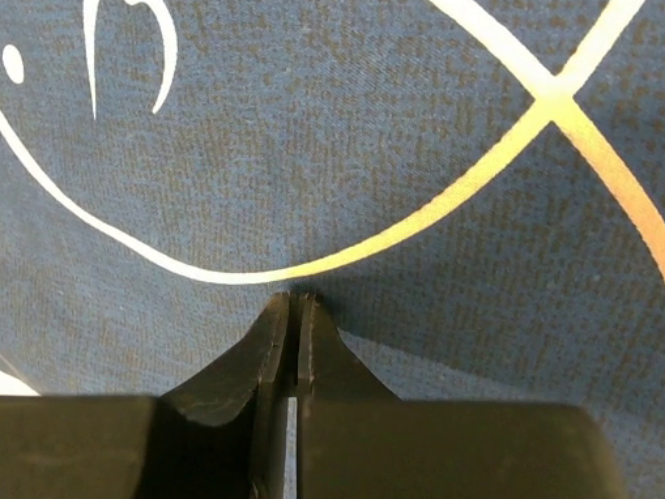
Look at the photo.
pixel (x=361, y=34) depth = 10 centimeters.
pixel (x=63, y=5) distance to camera = 13 centimeters.
which farther pixel (x=267, y=22) vs pixel (x=301, y=205) = Pixel (x=301, y=205).
pixel (x=647, y=456) depth estimate = 12 centimeters.
distance from camera to pixel (x=177, y=9) = 11 centimeters.
distance from camera to pixel (x=358, y=98) = 11 centimeters.
